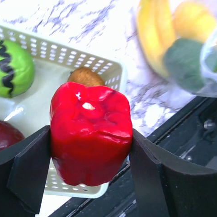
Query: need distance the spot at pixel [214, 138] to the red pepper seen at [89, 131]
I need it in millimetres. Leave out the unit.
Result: 433
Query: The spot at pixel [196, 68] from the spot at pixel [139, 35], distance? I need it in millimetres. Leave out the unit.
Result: 147
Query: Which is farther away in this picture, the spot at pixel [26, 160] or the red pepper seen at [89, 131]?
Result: red pepper seen at [89, 131]
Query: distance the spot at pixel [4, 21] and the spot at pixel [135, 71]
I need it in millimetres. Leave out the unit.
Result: 264
